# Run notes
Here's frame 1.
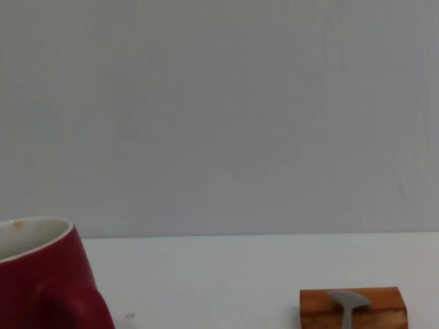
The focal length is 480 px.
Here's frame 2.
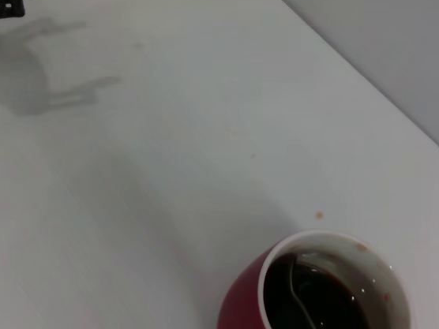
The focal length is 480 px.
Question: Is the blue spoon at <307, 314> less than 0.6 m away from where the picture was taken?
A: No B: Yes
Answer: B

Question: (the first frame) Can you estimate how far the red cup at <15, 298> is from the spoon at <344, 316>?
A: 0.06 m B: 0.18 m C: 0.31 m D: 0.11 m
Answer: B

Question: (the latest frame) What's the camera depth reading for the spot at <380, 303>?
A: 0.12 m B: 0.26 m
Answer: B

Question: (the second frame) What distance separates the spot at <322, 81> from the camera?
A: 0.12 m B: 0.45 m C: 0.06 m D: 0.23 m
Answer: B

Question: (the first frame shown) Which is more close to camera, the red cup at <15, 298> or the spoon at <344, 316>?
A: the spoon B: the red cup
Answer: B

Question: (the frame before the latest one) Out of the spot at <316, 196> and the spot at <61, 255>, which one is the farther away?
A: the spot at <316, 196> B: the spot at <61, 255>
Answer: A

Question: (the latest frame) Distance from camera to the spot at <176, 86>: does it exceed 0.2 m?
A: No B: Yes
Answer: B

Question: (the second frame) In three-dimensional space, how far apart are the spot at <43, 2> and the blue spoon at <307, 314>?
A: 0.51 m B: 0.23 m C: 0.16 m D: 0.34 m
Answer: D

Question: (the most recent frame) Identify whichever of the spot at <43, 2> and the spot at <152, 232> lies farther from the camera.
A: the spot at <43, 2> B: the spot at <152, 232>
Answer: A

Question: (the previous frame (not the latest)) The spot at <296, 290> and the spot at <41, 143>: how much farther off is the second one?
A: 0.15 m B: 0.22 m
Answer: A

